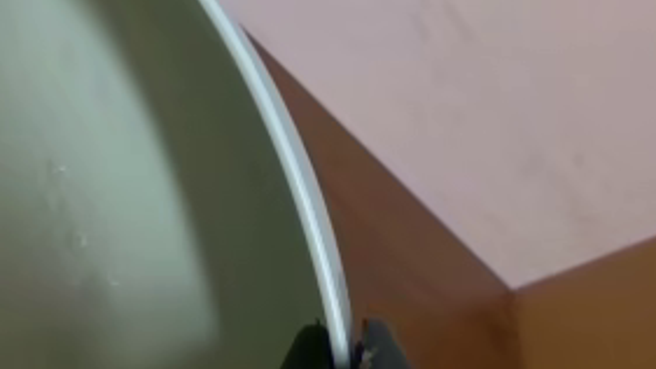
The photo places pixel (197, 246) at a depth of 0.11 meters.
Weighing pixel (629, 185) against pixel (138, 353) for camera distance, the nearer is pixel (138, 353).
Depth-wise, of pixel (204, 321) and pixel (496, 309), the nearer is pixel (204, 321).
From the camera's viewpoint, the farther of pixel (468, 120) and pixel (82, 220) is pixel (468, 120).
